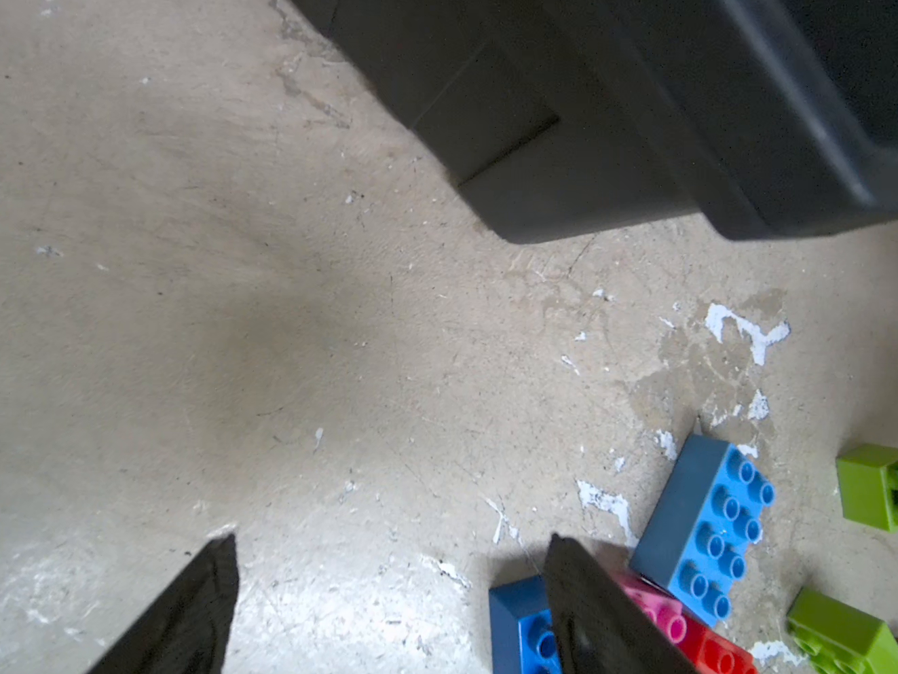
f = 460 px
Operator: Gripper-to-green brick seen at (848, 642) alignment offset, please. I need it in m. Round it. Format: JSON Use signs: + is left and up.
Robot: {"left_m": -0.20, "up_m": -0.13}
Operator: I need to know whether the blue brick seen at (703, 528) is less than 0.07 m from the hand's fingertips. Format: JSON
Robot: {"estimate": false}
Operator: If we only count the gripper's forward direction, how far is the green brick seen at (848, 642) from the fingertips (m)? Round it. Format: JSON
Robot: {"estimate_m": 0.06}
